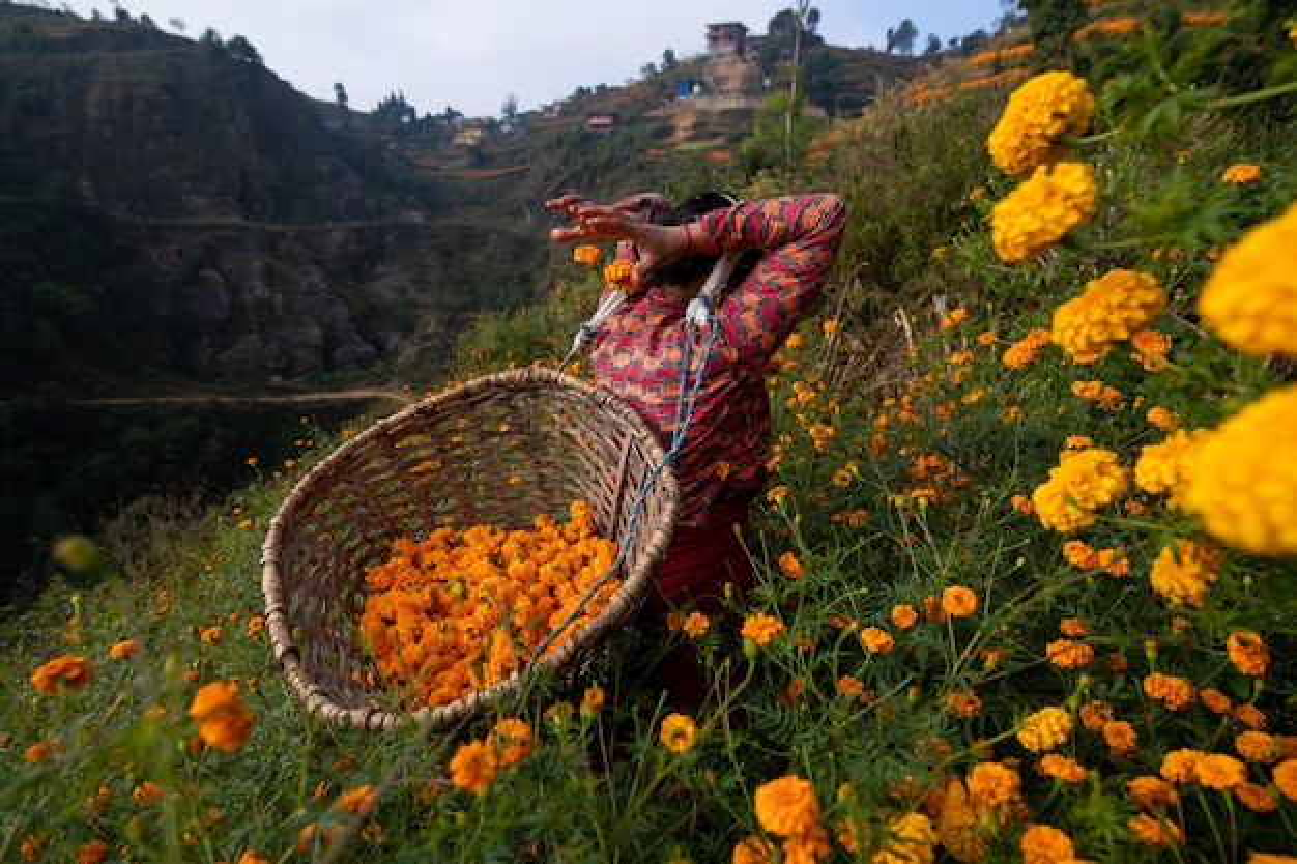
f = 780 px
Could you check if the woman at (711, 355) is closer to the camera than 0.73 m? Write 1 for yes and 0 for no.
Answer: 0
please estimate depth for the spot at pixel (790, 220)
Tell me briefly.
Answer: Around 1.85 m.
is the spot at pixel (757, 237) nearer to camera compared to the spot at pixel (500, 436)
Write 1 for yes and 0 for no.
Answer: 1
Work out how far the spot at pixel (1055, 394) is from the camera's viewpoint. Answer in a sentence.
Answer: The spot at pixel (1055, 394) sits about 2.07 m away.
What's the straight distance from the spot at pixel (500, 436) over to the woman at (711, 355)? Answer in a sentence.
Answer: My estimate is 0.80 m.
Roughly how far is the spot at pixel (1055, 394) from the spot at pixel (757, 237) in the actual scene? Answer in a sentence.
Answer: I'd say 0.93 m.
